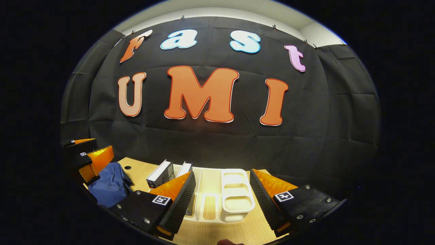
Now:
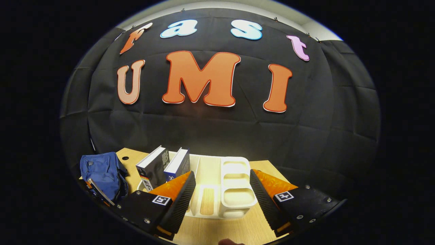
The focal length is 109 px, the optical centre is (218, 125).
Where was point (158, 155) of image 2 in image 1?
[165, 169]
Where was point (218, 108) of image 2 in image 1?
[218, 123]
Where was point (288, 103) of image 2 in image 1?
[283, 116]
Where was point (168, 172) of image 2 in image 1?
hidden
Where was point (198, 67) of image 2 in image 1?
[199, 84]
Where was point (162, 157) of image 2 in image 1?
[168, 170]
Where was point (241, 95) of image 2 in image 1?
[239, 110]
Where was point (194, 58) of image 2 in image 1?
[194, 74]
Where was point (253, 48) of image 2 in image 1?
[251, 62]
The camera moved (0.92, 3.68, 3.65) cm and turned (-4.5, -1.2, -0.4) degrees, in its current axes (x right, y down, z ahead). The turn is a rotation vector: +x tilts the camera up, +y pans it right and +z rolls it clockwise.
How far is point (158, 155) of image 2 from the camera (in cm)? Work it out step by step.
In image 1: (165, 169)
Lens distortion: too large to triangulate
Depth by eye: about 27.7 cm
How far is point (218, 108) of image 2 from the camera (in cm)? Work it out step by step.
In image 1: (218, 123)
Lens distortion: small
Without the rotation = (218, 123) rotated by (4.5, 1.2, 0.4) degrees = (220, 114)
Parallax in y = 114 - 108 = 6 px, too small to triangulate
Depth by eye: about 50.1 cm
